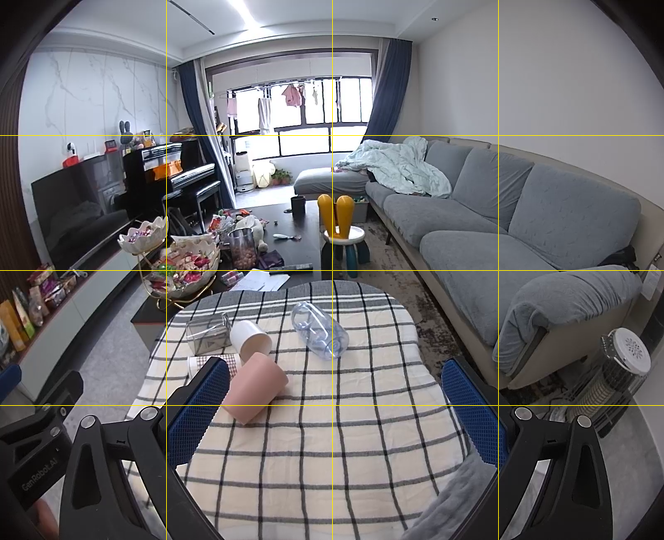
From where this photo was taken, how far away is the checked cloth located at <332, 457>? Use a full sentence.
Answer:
The checked cloth located at <332, 457> sits 304 millimetres from the camera.
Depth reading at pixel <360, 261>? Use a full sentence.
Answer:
The camera is separated from pixel <360, 261> by 1736 millimetres.
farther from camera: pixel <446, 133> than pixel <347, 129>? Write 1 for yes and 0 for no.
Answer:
0
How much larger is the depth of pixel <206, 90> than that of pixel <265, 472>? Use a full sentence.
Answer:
Compared with pixel <265, 472>, pixel <206, 90> is farther from the lens by 2065 millimetres.
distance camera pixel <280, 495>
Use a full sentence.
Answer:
The camera is separated from pixel <280, 495> by 252 millimetres.
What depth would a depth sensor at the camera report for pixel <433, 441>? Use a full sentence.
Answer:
The camera sees pixel <433, 441> at a depth of 309 millimetres.
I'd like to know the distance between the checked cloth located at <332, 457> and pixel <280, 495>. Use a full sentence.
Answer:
Measured in 3D, the distance from the checked cloth located at <332, 457> to pixel <280, 495> is 94 millimetres.
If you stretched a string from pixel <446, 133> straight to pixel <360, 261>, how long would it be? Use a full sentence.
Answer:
The straight-line distance between pixel <446, 133> and pixel <360, 261> is 1910 millimetres.
